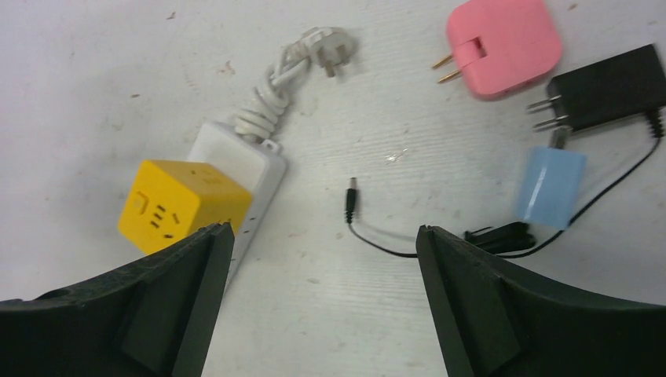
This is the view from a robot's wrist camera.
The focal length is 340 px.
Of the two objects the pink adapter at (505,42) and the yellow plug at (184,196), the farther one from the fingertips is the pink adapter.
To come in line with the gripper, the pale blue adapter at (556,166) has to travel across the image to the left.
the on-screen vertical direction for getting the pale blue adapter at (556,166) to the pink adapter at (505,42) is up
